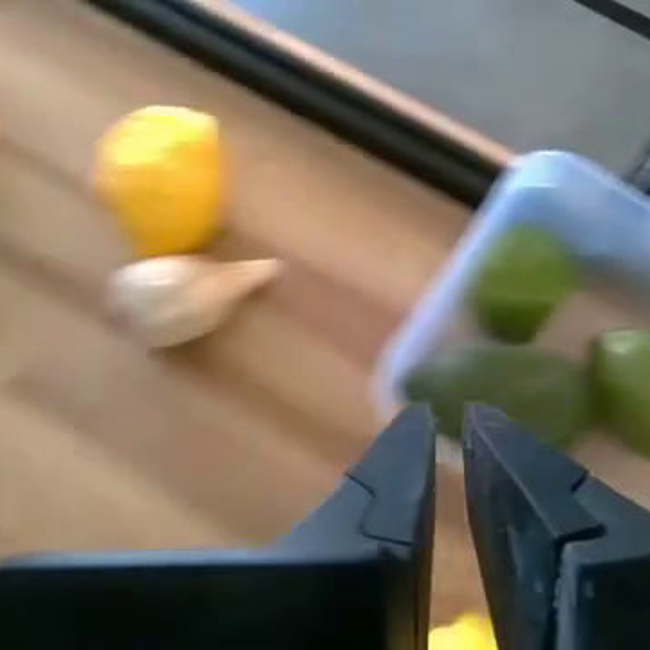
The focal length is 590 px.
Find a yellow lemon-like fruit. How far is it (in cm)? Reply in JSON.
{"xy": [167, 174], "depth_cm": 23.5}
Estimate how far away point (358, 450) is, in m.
0.247
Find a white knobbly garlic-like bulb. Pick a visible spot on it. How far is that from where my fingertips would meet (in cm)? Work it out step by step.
Where the fingertips would meet: pixel (461, 427), depth ≈ 10.9 cm
White knobbly garlic-like bulb: pixel (185, 293), depth ≈ 22.8 cm
Forward = object depth − fingertip depth = 22.8 − 10.9 = 11.9 cm
Right of the fingertips ≈ -9.6 cm
Down from the fingertips ≈ -3.2 cm
Total distance = √(forward² + right² + down²) = √(11.9² + (-9.6)² + (-3.2)²) = 15.6 cm
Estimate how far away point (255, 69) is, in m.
0.295
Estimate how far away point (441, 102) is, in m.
1.404
